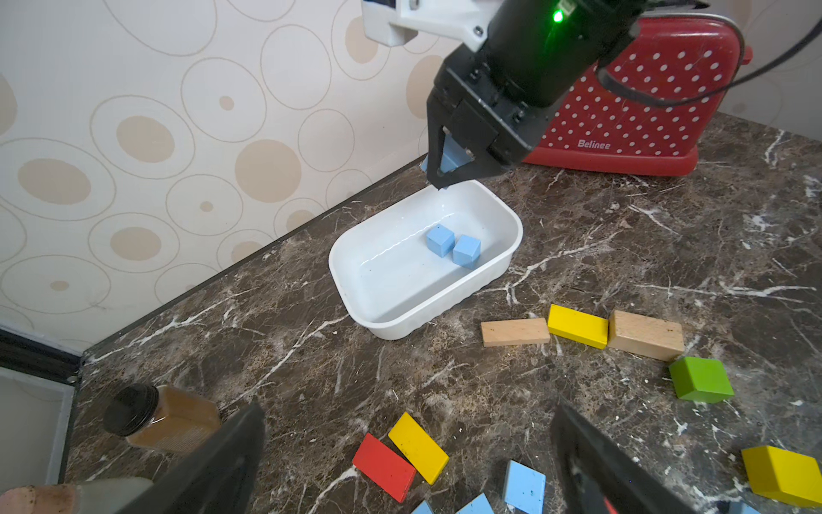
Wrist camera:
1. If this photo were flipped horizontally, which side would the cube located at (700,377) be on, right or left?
left
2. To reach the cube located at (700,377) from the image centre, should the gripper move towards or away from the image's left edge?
away from
